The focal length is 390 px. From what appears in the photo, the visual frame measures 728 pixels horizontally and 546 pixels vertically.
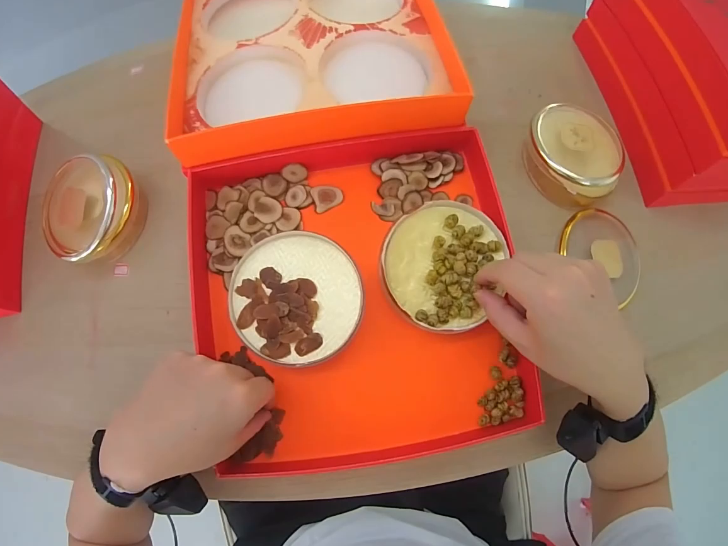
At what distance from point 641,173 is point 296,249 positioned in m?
0.437

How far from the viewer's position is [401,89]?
38.0 centimetres

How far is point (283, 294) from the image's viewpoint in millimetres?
324

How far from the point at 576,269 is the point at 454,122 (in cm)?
18.9

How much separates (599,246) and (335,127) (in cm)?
30.5

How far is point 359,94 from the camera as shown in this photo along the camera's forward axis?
38.1cm

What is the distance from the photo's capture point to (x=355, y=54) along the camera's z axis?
375mm

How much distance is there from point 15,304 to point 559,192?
0.675 meters

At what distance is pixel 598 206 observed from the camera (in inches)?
15.53

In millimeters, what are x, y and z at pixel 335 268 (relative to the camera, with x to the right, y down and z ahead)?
(-24, -4, 334)

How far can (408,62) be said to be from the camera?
0.376m

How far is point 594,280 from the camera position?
0.803 feet

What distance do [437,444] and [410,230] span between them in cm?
19.7

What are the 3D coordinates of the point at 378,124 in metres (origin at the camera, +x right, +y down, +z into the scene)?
(0.014, -0.136, 0.341)

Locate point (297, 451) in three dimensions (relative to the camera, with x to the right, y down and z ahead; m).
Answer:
(-0.059, 0.165, 0.328)

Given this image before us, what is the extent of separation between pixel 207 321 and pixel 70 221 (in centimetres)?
18.9

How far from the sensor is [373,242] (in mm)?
372

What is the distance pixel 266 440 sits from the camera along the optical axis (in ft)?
1.090
